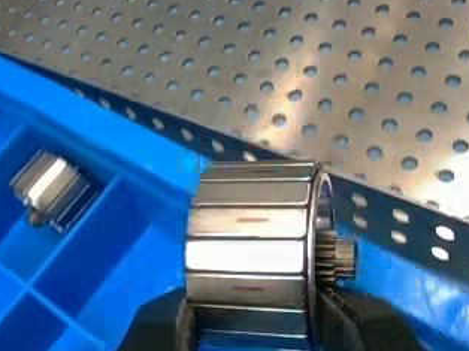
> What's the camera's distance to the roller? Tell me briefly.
Roughly 94 mm.
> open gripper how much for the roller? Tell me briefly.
Close to 30 mm.
